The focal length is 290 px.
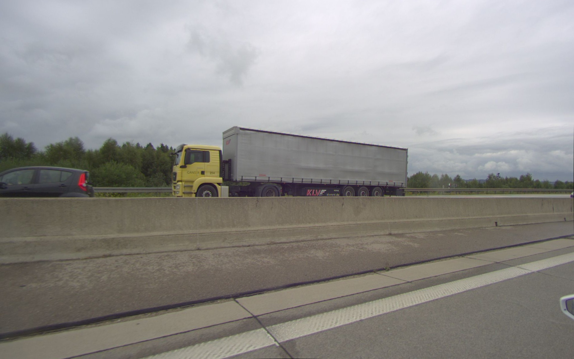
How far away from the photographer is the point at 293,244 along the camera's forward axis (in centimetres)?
614

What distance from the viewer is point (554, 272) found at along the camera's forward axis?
4935 mm

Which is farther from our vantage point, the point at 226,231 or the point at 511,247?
the point at 511,247

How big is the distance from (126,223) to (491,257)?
6.96 m

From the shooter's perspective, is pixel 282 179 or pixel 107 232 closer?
pixel 107 232

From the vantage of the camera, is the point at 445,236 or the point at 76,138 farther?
the point at 76,138

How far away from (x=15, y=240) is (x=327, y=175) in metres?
16.0

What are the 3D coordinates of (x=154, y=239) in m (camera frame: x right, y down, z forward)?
(-2.42, 1.00, 5.28)

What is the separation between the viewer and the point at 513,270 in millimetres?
5055

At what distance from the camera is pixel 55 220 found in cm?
472

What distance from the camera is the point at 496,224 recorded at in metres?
10.1

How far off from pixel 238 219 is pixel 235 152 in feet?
34.3

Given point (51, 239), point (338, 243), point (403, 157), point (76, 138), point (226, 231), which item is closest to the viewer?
point (51, 239)

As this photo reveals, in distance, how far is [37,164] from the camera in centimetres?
3470

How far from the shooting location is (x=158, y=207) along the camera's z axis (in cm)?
544

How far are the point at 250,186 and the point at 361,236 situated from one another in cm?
1000

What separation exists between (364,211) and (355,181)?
1275 cm

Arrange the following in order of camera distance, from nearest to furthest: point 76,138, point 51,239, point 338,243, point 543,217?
point 51,239 < point 338,243 < point 543,217 < point 76,138

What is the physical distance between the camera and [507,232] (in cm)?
866

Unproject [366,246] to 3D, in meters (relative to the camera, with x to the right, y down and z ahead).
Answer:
(1.67, 1.34, 6.39)

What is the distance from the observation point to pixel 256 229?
20.2 ft

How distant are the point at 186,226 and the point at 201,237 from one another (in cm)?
32

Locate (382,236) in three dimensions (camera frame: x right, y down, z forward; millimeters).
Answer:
(2331, 1318, 7335)
